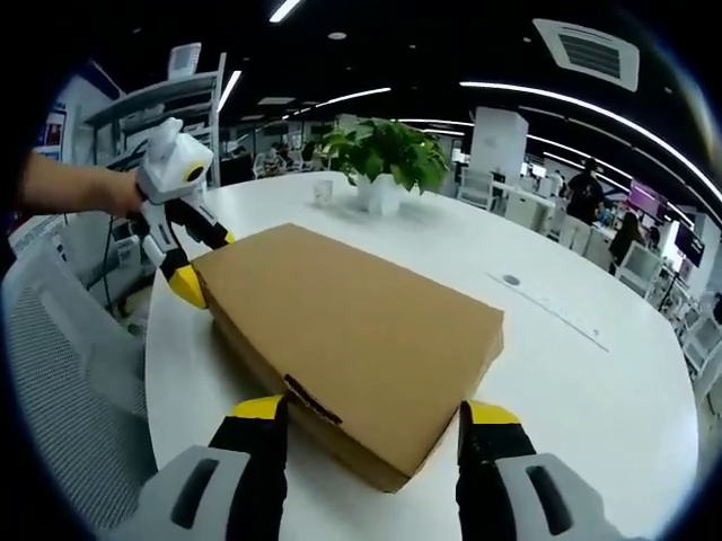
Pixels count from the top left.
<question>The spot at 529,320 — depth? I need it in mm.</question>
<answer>about 319 mm</answer>
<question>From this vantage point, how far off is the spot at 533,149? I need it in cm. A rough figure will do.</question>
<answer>about 434 cm</answer>
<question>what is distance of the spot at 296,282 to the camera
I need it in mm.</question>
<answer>about 183 mm</answer>
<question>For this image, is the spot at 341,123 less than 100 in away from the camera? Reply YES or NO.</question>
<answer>NO</answer>
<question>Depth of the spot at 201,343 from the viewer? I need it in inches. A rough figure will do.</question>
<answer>about 9 in</answer>
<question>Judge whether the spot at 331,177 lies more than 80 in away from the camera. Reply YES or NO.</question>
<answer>NO</answer>
